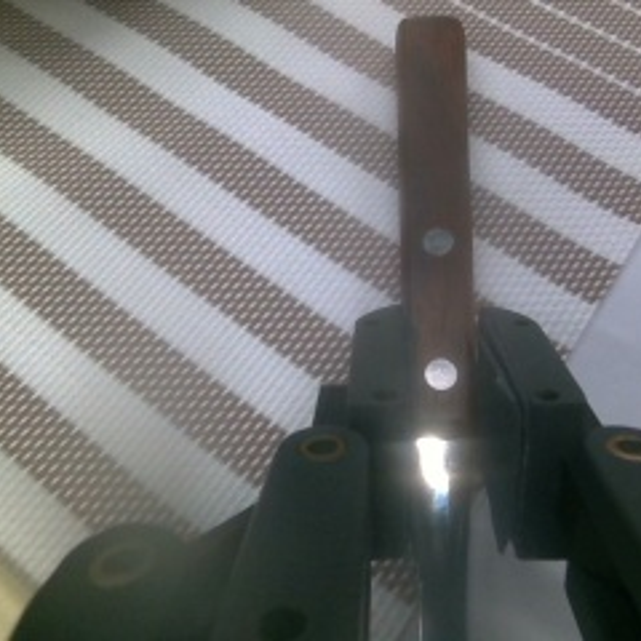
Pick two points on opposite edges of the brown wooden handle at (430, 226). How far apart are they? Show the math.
Real size ≈ 1.2 cm
Opposite edges: (402, 228), (472, 225)
Apparent size = √((472 − 402)² + (228 − 225)²) = 70 px
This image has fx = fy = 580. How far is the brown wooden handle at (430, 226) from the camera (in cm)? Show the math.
Depth = focal length × real size ÷ apparent size = 580 × 1.2 ÷ 70 = 9.9 cm
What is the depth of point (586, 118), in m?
0.14
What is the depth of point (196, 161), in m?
0.13
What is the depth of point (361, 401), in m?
0.07
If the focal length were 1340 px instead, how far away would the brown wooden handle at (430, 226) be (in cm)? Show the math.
Depth = focal length × real size ÷ apparent size = 1340 × 1.2 ÷ 70 = 23.0 cm
